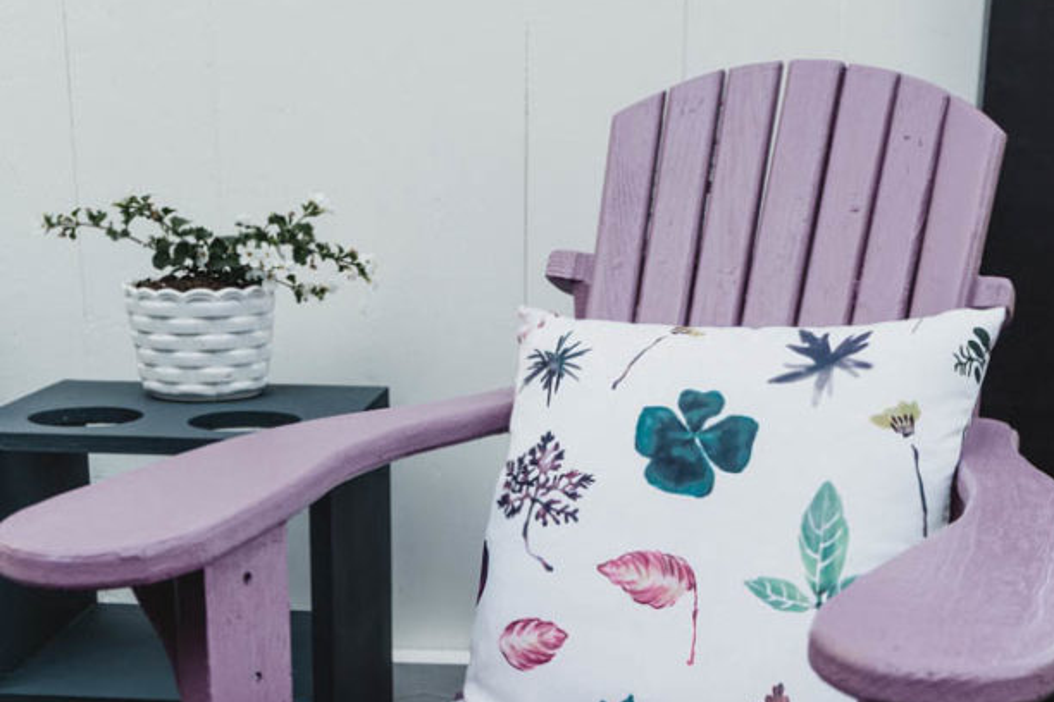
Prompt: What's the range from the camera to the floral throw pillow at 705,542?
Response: Its depth is about 2.05 m.

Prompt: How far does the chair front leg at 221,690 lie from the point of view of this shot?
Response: That's 1.95 m.

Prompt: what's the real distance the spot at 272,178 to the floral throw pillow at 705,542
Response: Roughly 0.99 m in a straight line.

